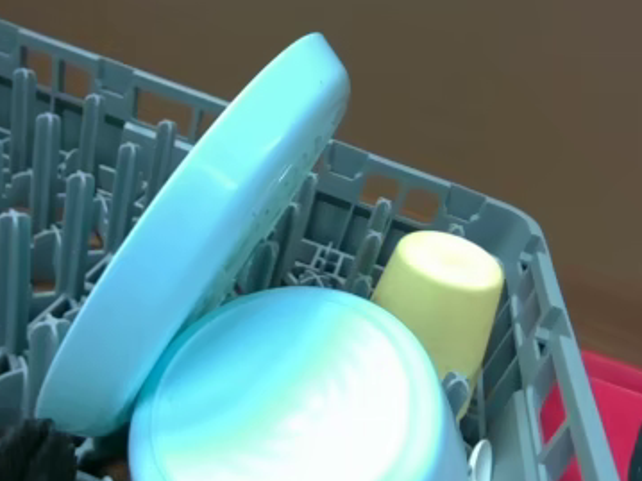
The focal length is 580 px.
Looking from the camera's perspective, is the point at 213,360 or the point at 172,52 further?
the point at 172,52

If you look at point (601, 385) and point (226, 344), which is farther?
point (601, 385)

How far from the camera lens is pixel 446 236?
308 millimetres

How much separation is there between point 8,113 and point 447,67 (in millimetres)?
380

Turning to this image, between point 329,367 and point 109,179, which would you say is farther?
point 109,179

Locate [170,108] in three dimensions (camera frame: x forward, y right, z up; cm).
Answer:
(45.0, -11.4, 10.1)

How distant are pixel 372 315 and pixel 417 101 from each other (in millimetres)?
407

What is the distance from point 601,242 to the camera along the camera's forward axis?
604 mm

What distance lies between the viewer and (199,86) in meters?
0.596

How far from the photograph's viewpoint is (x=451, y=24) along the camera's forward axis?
0.529 m

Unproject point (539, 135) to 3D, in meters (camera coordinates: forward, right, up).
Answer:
(0.563, 0.216, 0.104)

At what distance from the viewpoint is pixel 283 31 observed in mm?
557

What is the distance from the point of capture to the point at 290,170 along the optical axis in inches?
7.33

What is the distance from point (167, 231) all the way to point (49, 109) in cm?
35.2

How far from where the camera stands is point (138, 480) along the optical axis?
0.559ft

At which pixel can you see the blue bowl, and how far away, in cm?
[299, 440], 16.9 cm

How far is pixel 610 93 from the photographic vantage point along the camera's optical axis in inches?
21.05

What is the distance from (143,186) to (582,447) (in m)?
0.352
